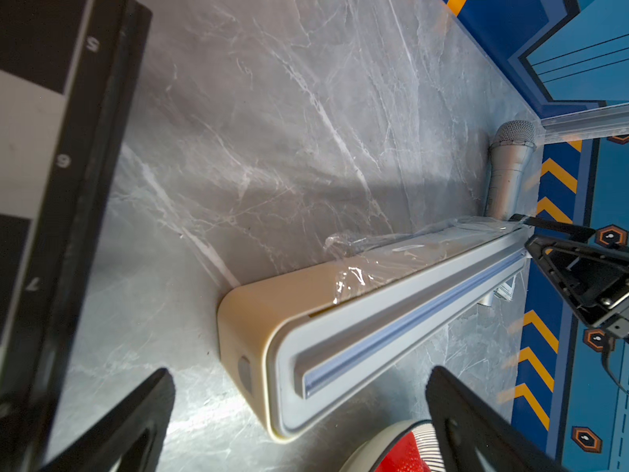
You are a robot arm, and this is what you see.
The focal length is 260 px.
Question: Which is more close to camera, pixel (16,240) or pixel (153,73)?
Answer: pixel (16,240)

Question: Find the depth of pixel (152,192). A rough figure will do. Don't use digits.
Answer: twelve centimetres

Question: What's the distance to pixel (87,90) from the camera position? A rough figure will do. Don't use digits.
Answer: eight centimetres

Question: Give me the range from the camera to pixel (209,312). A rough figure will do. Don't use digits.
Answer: fifteen centimetres

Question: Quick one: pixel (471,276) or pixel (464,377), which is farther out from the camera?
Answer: pixel (464,377)

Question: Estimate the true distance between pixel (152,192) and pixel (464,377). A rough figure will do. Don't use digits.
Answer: forty-seven centimetres

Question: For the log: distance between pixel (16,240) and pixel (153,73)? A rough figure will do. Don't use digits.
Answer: nine centimetres

